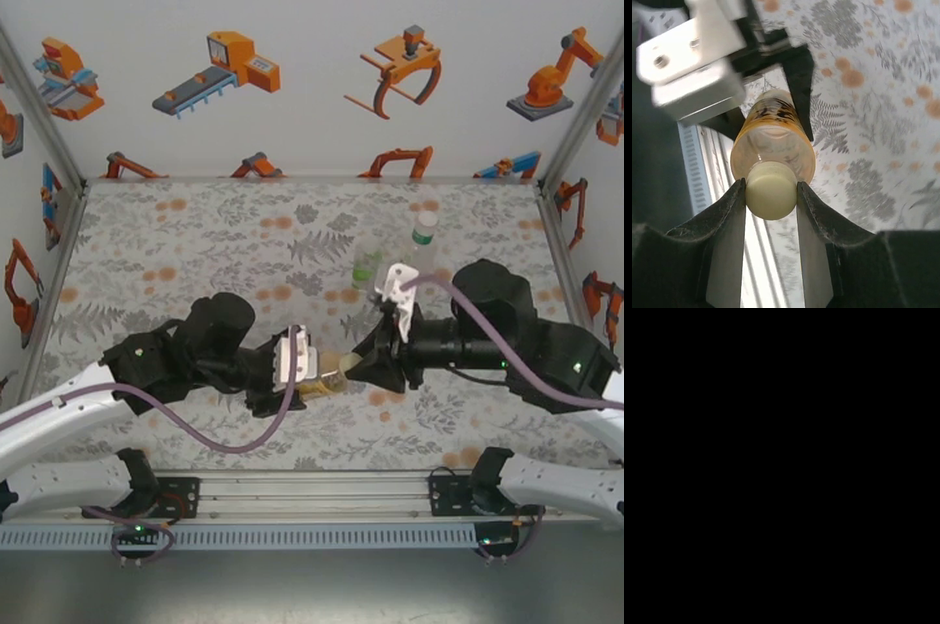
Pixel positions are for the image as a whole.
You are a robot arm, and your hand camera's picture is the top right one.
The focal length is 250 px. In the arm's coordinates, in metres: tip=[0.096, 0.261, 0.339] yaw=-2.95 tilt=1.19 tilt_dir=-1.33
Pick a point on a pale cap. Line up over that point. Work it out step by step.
Pale cap: pixel (769, 190)
Spot straight below the gripper: (772, 185)
Offset right in the image ≈ 0.002 m
Offset up in the image ≈ -0.007 m
Image right, in the arm's axes = (cos(yaw), sin(yaw)) = (cos(-2.95), sin(-2.95)) = (-0.982, -0.190)
Image up, in the arm's axes = (-sin(yaw), cos(yaw)) = (0.190, -0.982)
Move = offset right · image right + offset up · image up = 0.002 · (-0.982, -0.190) + (-0.007) · (0.190, -0.982) = (-0.003, 0.006) m
New position = tip + move = (0.096, 0.261) + (-0.003, 0.006) = (0.093, 0.267) m
Distance to move = √((-0.003)² + 0.006²) = 0.007 m
Already lined up (within 0.02 m)? 0.007 < 0.02, so yes
